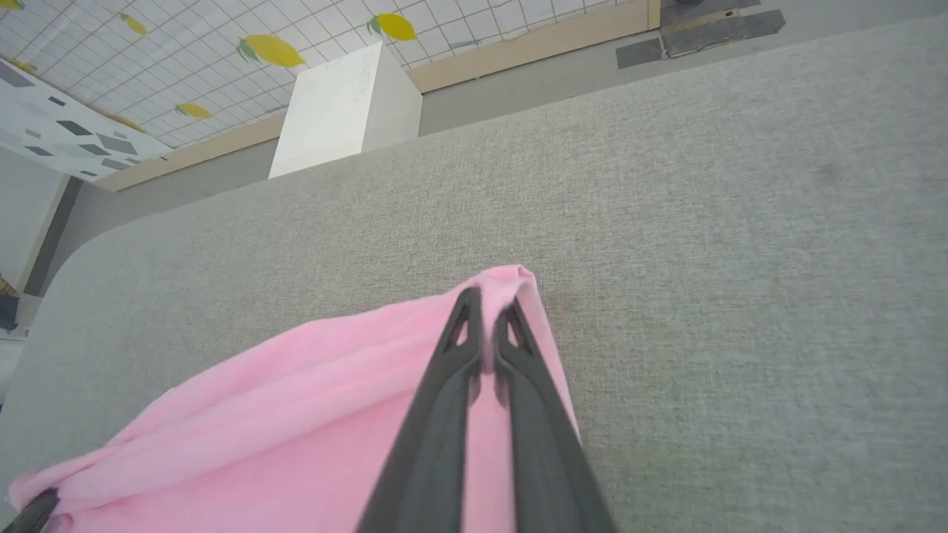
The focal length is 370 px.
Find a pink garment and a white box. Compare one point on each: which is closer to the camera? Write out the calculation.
Pink garment: at (252, 452), depth ≈ 17.9 cm
White box: at (353, 113), depth ≈ 63.3 cm
Depths: 17.9 < 63.3
Closer: pink garment
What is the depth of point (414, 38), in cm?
66.2
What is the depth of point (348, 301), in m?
0.21
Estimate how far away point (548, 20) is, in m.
0.61
